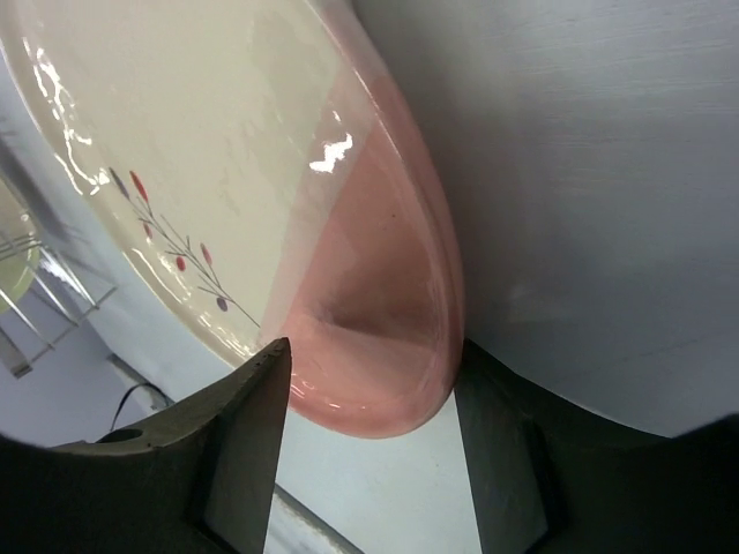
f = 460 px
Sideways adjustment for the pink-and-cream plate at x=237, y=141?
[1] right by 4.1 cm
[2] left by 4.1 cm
[2]
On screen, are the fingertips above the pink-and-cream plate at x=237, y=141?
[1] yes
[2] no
[2]
